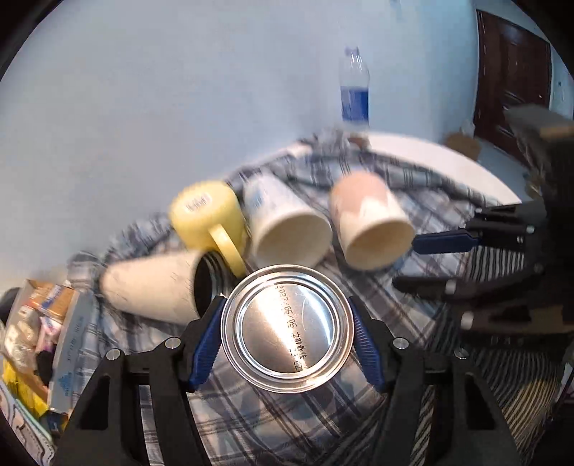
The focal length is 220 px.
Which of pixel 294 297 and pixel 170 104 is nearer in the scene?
pixel 294 297

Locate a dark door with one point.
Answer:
(512, 71)

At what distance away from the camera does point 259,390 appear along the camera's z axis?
17.6cm

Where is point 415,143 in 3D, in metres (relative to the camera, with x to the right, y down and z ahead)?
(0.336, -0.257, 0.466)

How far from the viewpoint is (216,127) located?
369 millimetres

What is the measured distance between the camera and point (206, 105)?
1.078ft

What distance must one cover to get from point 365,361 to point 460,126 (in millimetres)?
2414

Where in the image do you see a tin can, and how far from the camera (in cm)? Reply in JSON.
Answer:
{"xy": [287, 328], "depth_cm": 10.3}

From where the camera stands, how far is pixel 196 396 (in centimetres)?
17.3

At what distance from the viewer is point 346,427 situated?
0.140 m

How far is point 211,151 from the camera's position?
1.284ft

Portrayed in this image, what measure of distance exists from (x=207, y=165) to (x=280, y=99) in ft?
0.710

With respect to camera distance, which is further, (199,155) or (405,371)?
(199,155)

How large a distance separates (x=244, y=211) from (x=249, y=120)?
0.789 feet

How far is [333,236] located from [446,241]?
0.162 m

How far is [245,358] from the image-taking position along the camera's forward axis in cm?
9.3

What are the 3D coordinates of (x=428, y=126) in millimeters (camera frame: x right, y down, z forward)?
(826, -671, 959)

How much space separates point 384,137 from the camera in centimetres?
49.6

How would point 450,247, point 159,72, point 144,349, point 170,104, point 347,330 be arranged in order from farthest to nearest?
point 170,104
point 159,72
point 144,349
point 450,247
point 347,330
